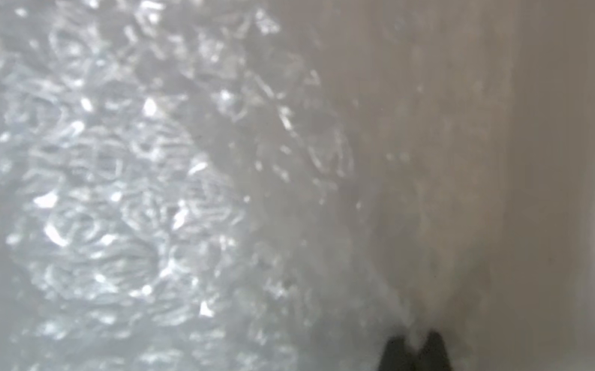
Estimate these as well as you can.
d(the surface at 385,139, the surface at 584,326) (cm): 4.9
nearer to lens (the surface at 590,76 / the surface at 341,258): surface at 590,76
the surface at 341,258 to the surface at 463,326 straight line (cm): 2.5
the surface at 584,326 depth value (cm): 8.8
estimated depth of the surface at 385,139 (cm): 8.2
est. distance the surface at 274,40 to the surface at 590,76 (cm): 4.9
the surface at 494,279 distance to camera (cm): 8.8
